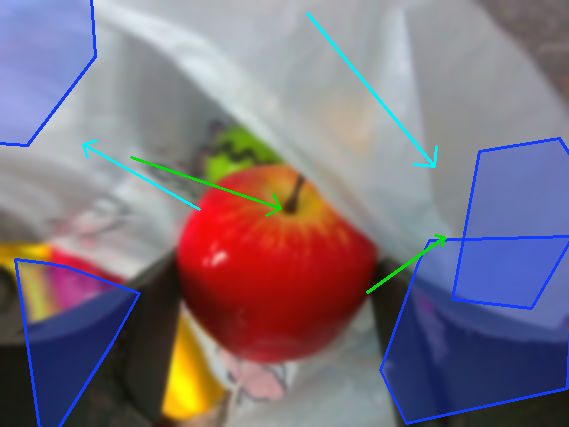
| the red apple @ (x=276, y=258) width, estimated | 7.0 centimeters. |
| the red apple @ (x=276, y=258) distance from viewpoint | 11.2 centimeters. |
